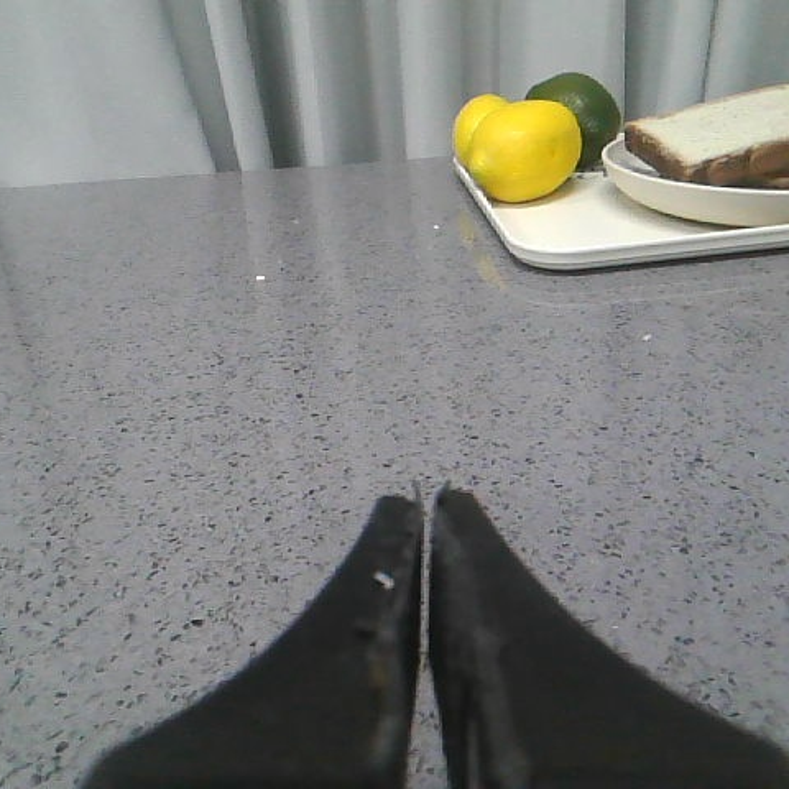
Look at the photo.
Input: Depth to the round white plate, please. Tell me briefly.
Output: Its depth is about 434 millimeters.
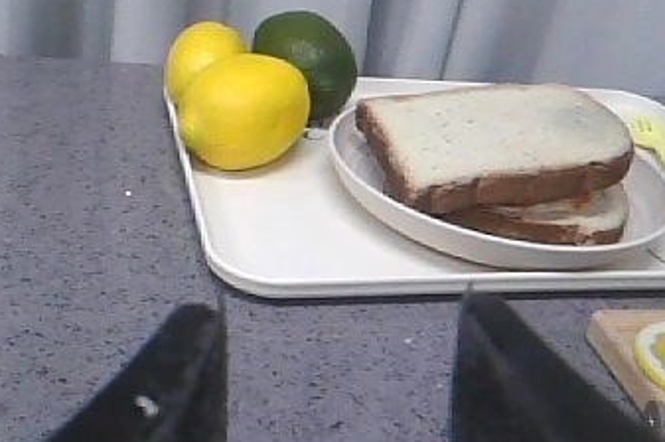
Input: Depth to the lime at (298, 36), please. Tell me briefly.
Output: Its depth is about 610 millimeters.
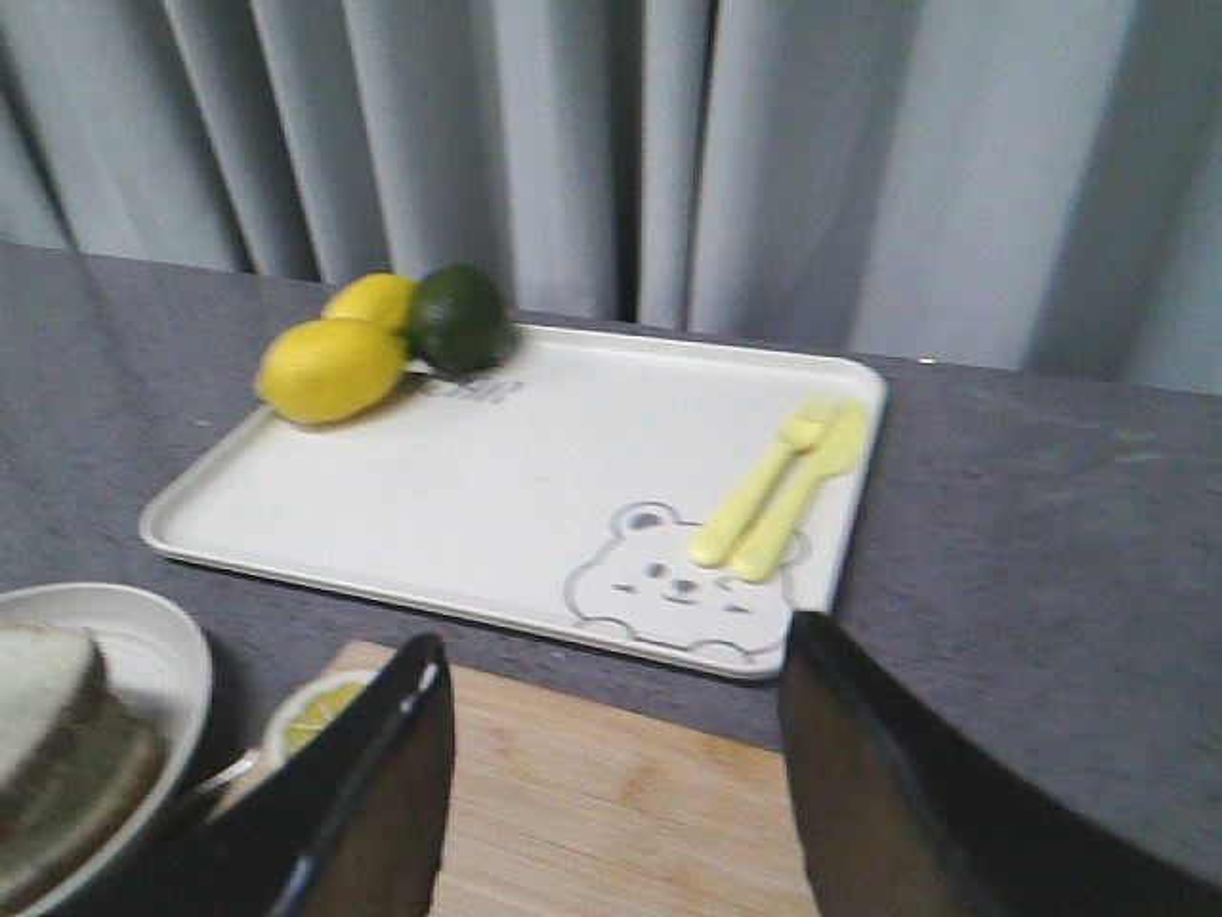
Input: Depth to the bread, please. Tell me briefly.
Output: Its depth is about 351 millimeters.
